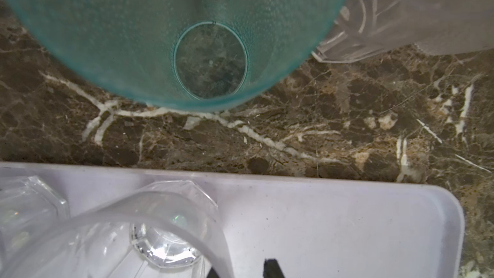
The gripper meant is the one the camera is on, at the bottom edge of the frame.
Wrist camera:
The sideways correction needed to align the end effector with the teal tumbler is 41 mm to the left.
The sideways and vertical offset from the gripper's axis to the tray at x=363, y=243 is 100 mm to the right and 56 mm down.
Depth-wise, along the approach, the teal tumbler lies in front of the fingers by 104 mm.
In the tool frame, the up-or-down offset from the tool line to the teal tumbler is 88 mm up.
